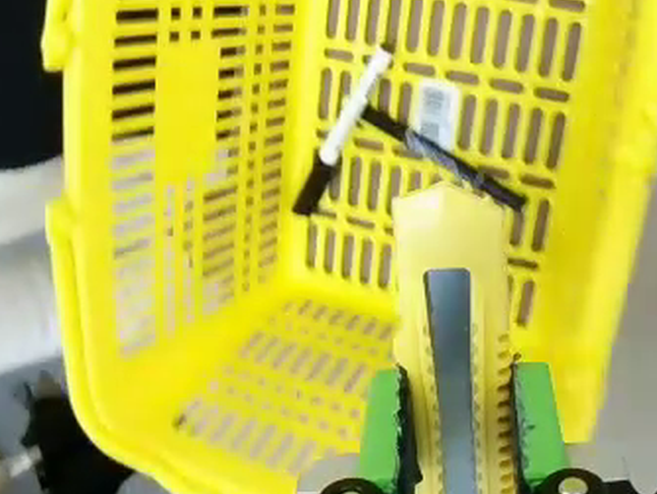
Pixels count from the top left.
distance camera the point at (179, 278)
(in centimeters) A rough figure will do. 41 cm.
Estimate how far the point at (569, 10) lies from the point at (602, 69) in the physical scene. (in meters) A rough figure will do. 0.04 m.
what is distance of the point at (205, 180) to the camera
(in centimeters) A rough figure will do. 41 cm.
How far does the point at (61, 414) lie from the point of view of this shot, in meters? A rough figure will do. 2.14 m.
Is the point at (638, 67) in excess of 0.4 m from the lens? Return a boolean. False
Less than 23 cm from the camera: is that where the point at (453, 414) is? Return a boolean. True
